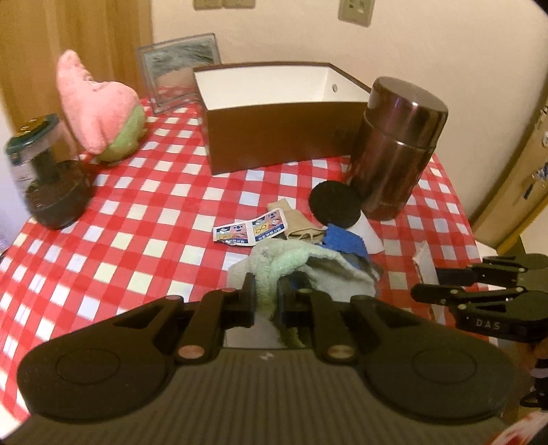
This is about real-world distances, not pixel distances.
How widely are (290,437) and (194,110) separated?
62.8cm

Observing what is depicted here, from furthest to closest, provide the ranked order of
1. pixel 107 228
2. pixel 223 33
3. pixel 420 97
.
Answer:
pixel 223 33
pixel 107 228
pixel 420 97

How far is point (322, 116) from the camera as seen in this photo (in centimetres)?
38.0

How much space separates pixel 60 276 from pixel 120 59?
0.520 metres

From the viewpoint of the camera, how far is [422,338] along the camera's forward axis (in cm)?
5.9

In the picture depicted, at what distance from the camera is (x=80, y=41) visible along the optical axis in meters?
0.316

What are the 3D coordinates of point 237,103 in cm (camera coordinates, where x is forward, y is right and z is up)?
(56.1, -6.8, 26.7)

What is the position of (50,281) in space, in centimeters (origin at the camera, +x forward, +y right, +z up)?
(25.0, -29.6, -8.8)

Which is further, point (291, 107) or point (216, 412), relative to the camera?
point (291, 107)

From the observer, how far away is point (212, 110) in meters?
0.320

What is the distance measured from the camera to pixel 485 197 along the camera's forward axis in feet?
2.492

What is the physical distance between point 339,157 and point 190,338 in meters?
0.452

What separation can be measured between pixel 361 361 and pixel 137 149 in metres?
0.506

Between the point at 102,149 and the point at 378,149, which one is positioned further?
the point at 102,149

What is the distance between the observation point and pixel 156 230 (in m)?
0.329

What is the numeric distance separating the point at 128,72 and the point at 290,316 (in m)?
0.701

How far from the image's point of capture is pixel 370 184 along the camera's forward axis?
1.087ft

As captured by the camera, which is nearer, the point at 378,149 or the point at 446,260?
the point at 378,149

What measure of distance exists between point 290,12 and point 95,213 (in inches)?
24.24

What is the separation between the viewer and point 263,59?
59.4cm

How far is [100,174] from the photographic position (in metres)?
0.393

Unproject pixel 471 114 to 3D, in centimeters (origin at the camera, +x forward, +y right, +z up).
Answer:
(55.8, 63.7, 32.0)

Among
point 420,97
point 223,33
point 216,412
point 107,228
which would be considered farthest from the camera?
point 223,33
